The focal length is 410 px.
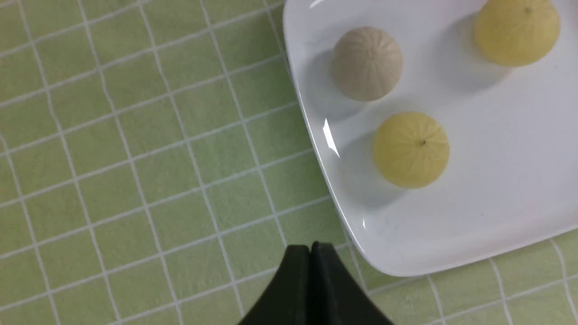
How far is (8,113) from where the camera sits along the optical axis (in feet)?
1.131

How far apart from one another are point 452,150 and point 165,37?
0.806 feet

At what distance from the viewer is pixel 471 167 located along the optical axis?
30.8 centimetres

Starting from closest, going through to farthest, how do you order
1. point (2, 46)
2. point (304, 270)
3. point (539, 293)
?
point (304, 270), point (539, 293), point (2, 46)

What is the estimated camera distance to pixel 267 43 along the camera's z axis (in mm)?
329

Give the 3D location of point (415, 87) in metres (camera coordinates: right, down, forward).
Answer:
(0.095, -0.062, 0.313)

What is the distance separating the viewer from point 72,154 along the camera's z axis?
0.339 m

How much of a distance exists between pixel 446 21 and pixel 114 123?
275 mm

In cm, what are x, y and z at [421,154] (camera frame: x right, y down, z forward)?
(8.7, -0.9, 27.5)

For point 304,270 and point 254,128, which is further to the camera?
point 254,128

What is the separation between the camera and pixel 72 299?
334mm

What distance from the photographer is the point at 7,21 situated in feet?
1.139

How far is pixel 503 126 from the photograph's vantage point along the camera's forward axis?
0.307m

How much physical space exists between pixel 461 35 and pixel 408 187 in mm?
124

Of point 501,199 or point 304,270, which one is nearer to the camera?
point 304,270

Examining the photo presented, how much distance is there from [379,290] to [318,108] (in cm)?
14.8

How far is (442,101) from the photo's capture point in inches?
12.24
